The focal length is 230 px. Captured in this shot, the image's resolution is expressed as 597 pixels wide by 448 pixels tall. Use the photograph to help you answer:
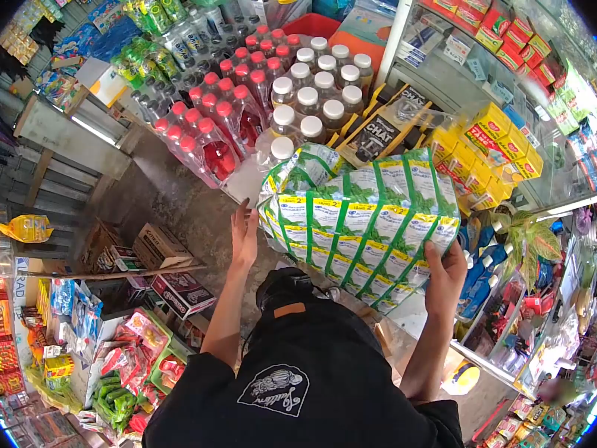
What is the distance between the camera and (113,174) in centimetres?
162.8

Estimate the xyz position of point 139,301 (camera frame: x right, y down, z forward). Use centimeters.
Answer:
(-94.8, 45.6, 106.9)

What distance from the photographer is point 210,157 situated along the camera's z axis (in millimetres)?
483

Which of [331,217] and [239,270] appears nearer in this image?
[331,217]

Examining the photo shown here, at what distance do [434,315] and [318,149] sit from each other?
1.099 feet

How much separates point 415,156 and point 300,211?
7.79 inches

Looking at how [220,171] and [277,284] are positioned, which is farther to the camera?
[277,284]

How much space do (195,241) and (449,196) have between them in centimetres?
165.1

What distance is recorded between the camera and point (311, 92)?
400mm

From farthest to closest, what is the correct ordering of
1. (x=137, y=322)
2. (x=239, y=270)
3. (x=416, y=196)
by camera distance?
(x=137, y=322)
(x=239, y=270)
(x=416, y=196)

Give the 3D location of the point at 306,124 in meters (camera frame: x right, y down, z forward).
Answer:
(0.015, -0.186, 0.399)

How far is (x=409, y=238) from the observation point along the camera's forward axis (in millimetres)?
323

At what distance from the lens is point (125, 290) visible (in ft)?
3.709

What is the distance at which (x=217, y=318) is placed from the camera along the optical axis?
426 millimetres

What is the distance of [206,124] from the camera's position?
40.6 centimetres

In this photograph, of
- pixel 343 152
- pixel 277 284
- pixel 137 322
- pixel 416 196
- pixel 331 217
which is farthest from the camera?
pixel 137 322

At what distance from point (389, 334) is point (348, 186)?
1.325m

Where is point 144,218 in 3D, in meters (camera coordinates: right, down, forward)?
(-1.285, -0.053, 1.601)

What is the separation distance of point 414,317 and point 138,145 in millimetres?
2486

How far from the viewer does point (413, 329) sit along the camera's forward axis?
1.723ft

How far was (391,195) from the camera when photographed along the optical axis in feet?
0.927

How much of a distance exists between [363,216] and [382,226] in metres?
0.037

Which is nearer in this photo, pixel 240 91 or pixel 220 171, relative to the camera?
pixel 240 91
